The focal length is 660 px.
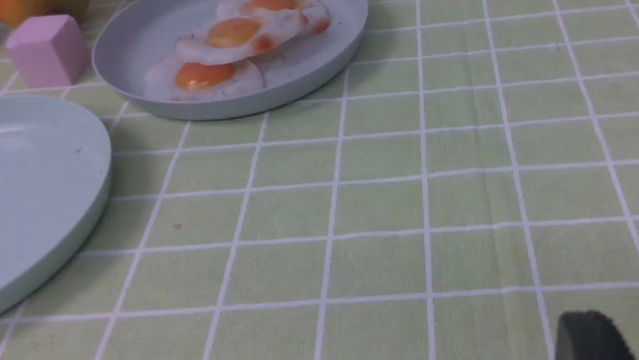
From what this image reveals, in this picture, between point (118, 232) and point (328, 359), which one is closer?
point (328, 359)

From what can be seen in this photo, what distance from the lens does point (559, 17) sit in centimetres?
43.6

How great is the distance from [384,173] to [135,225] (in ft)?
0.434

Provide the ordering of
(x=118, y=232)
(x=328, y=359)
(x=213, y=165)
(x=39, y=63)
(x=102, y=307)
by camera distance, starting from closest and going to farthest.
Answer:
(x=328, y=359) → (x=102, y=307) → (x=118, y=232) → (x=213, y=165) → (x=39, y=63)

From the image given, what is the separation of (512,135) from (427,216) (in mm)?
75

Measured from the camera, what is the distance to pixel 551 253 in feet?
0.952

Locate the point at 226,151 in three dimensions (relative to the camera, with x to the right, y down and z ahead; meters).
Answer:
(-0.053, -0.016, 0.390)

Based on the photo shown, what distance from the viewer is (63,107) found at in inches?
16.64

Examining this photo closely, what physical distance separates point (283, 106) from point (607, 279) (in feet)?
0.725

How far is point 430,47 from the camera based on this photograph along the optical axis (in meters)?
0.435

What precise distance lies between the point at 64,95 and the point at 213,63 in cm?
10.9

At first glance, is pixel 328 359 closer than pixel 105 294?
Yes

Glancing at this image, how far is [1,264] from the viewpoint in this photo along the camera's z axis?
0.348 meters

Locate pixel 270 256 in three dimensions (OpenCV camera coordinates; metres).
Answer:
(-0.023, 0.037, 0.321)

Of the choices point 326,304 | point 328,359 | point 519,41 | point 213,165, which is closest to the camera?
point 328,359

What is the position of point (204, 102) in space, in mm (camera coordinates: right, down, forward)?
(-67, -45, 400)

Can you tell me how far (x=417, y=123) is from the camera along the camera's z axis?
0.378 metres

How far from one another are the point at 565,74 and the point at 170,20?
0.292 m

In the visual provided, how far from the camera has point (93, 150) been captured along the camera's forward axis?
1.318 feet

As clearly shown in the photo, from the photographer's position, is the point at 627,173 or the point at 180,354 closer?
the point at 180,354

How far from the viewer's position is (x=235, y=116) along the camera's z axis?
0.410 m

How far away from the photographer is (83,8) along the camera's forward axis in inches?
20.76

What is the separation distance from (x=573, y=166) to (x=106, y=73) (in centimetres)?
30.0
